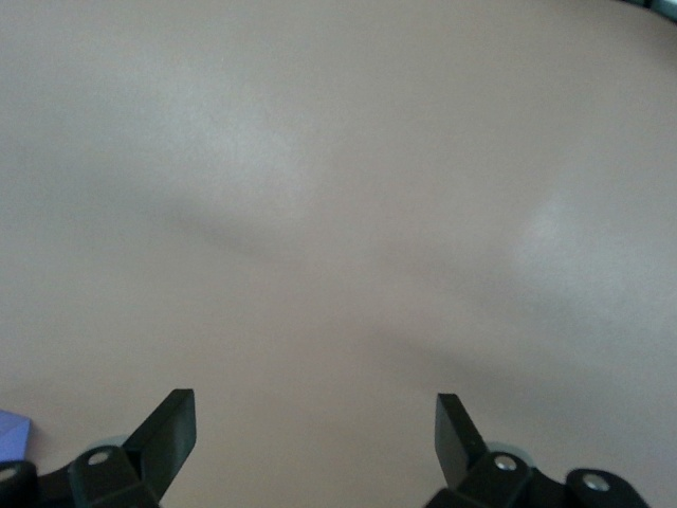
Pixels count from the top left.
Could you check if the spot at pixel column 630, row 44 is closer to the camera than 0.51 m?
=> Yes
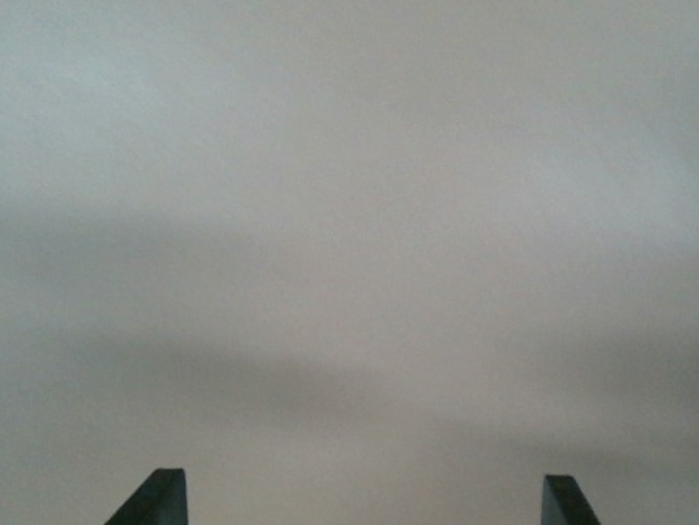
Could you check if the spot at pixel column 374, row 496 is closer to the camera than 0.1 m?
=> No
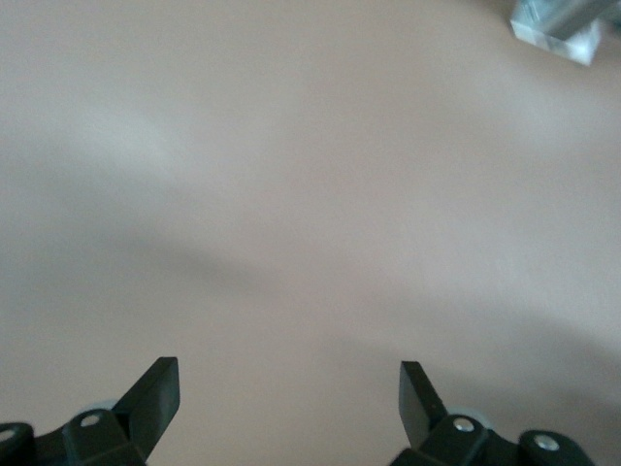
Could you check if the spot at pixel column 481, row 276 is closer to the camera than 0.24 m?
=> No
